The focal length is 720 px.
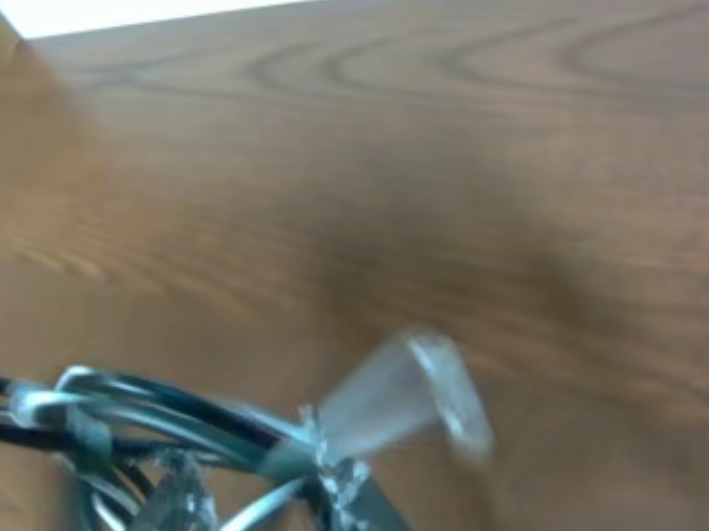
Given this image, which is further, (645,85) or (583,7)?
(583,7)

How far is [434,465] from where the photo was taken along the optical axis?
0.374 meters

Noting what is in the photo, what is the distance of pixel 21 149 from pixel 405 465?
62.0 centimetres

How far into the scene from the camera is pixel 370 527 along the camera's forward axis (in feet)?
0.244

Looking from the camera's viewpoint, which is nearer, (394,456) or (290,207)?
(394,456)

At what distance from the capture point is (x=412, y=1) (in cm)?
64.1

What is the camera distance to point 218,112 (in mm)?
658

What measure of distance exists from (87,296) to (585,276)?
0.377 meters

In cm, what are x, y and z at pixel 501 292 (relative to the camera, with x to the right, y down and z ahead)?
(8.1, 1.5, 42.5)

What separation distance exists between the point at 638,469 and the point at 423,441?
10.0cm

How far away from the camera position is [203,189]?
59.4 cm

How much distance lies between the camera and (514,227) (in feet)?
1.471

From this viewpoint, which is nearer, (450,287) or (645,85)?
(450,287)

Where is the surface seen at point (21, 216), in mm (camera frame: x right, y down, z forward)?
(-338, -50, 692)

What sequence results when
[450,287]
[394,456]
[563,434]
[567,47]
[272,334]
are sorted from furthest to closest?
1. [567,47]
2. [272,334]
3. [450,287]
4. [394,456]
5. [563,434]

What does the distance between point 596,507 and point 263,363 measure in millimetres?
209

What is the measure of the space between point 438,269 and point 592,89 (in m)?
0.161

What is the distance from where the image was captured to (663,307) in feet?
1.258

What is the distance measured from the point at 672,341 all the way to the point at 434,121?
235 millimetres

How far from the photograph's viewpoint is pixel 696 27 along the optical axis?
19.31 inches

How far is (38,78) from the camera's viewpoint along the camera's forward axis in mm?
887

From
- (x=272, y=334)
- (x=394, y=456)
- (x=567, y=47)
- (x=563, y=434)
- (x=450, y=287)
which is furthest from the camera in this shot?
(x=567, y=47)

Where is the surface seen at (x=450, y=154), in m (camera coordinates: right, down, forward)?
(0.063, -0.076, 0.507)
